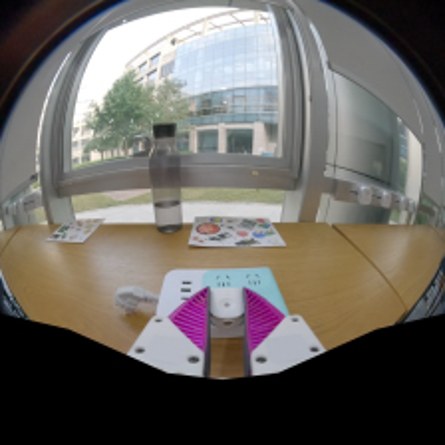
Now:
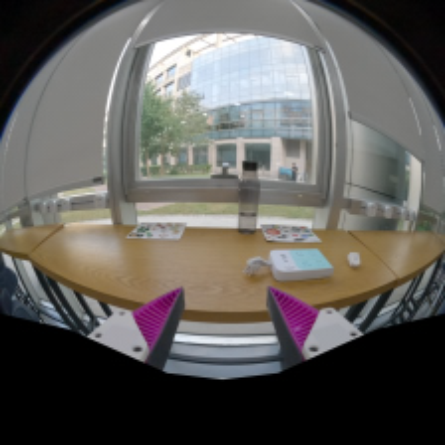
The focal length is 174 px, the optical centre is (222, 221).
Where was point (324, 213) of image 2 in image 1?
[297, 198]
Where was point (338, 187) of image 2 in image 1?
[316, 162]
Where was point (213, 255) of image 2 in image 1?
[102, 268]
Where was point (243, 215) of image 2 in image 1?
[159, 205]
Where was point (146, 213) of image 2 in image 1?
[79, 207]
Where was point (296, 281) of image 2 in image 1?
hidden
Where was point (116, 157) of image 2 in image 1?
[46, 150]
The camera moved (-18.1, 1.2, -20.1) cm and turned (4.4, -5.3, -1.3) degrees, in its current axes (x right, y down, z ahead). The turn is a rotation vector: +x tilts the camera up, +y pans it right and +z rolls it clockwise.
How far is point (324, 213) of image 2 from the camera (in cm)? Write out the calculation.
Match in image 1: (297, 198)
Lens distortion: too large to triangulate
Estimated depth ≈ 67.8 cm
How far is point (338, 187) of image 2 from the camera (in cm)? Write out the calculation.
Match in image 1: (316, 162)
Lens distortion: too large to triangulate
Estimated depth ≈ 60.4 cm
